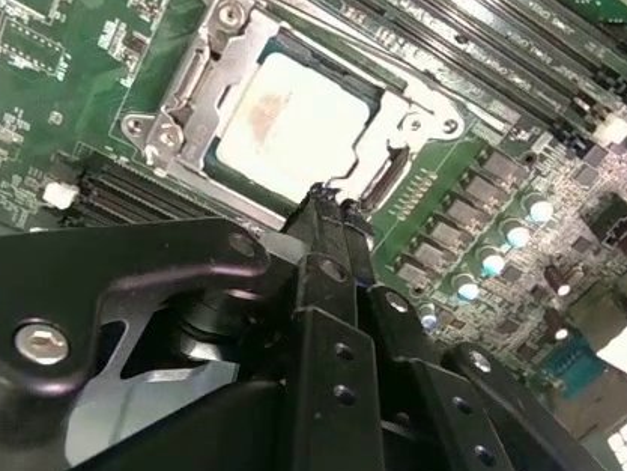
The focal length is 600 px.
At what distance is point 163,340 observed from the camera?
0.104m

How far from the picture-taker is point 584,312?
24.1cm

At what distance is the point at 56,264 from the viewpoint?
0.265ft

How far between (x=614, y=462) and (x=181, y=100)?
8.11 inches

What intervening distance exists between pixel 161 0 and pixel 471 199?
0.125m

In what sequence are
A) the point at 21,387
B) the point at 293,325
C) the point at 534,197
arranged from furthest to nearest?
the point at 534,197
the point at 293,325
the point at 21,387

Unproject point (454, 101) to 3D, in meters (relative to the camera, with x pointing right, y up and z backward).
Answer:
(0.047, 0.045, -0.204)

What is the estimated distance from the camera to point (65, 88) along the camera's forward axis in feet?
0.658

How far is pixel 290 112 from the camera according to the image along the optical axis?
0.198 metres

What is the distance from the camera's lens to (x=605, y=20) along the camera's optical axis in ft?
0.593

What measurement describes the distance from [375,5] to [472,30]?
32 mm

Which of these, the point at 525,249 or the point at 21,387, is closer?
the point at 21,387

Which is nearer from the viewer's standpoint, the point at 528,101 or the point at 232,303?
the point at 232,303

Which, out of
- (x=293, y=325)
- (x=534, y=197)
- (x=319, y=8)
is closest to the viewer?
(x=293, y=325)

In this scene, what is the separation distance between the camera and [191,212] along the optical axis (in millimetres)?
219

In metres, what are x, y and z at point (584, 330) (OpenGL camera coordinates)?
(0.105, -0.037, -0.235)

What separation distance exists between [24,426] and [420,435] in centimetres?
5.5

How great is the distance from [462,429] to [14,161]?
19.1 centimetres

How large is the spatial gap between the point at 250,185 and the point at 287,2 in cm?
6.3

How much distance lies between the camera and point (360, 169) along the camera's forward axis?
20.8 centimetres

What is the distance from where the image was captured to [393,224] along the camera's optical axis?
0.747 ft

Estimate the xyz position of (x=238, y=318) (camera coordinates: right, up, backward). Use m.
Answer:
(-0.014, -0.015, -0.108)

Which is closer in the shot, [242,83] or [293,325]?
[293,325]
